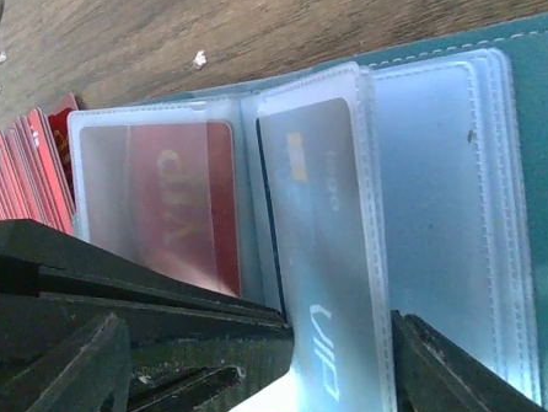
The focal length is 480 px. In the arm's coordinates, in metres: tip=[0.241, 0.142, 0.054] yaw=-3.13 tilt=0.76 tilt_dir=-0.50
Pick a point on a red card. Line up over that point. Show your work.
Red card: pixel (181, 176)
Spot straight below the gripper: (311, 313)
Error right in the image ~ -0.048 m
Error up in the image ~ 0.029 m
Image right, in the arm's axes = (cos(yaw), sin(yaw)) = (cos(-3.13), sin(-3.13)) = (-1.000, -0.012)
Image up, in the arm's axes = (-sin(yaw), cos(yaw)) = (0.012, -1.000)
Move = error right * image right + error up * image up = -0.048 * (-1.000, -0.012) + 0.029 * (0.012, -1.000) = (0.048, -0.028) m
New position = tip + move = (0.241, 0.142) + (0.048, -0.028) = (0.289, 0.114) m
Distance to move = sqrt(0.048**2 + (-0.028)**2) = 0.056 m
Lined up already (within 0.02 m)? 0.056 >= 0.02, so no
